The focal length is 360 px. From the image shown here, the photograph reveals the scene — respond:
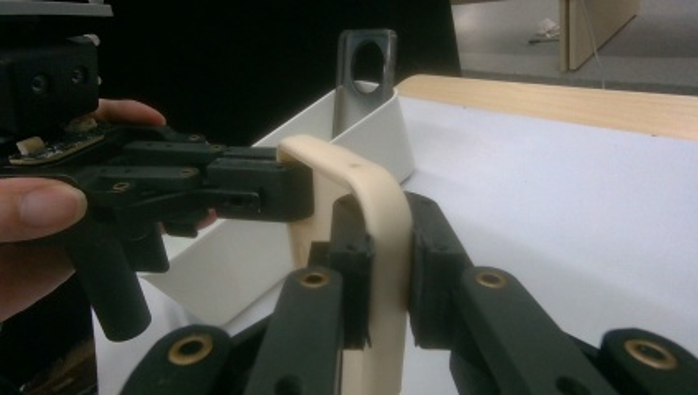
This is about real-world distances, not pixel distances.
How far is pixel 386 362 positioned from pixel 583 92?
1.500 ft

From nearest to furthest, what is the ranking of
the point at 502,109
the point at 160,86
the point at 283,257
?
1. the point at 283,257
2. the point at 502,109
3. the point at 160,86

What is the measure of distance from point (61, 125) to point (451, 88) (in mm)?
504

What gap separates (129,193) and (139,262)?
0.143 feet

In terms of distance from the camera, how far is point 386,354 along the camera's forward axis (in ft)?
0.292

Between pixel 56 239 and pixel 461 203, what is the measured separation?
293 mm

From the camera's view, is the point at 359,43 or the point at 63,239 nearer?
the point at 63,239

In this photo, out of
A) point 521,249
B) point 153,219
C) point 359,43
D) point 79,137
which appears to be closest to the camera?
point 153,219

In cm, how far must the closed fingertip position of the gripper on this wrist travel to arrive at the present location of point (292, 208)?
4.2

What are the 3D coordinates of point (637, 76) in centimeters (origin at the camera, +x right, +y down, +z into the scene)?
(117.1, -49.0, 143.7)

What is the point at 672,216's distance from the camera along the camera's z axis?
0.815 feet

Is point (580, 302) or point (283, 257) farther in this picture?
point (283, 257)

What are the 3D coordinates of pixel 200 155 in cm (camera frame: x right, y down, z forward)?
(-6.6, -1.9, 16.0)

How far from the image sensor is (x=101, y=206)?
0.407 feet

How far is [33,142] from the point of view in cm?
14.6

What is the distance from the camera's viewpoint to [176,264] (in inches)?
10.83

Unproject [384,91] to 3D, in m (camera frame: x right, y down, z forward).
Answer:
(0.034, -0.102, 0.343)

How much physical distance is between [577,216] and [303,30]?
3.048ft

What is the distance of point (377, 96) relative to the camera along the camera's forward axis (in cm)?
35.7

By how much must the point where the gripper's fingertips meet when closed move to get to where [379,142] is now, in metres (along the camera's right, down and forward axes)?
(0.021, -0.059, 0.228)

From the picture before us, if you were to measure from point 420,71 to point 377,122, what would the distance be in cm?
111.2

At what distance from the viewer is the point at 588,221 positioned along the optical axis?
270 mm

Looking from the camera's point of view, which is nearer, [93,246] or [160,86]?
[93,246]

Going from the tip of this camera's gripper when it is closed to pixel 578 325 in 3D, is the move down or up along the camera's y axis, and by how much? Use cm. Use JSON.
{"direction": "down", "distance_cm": 7.3}

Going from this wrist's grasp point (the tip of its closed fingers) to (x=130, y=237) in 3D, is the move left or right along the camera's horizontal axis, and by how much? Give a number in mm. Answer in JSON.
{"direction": "left", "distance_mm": 87}

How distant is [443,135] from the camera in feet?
1.386

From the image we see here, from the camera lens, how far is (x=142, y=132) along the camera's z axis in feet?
0.585
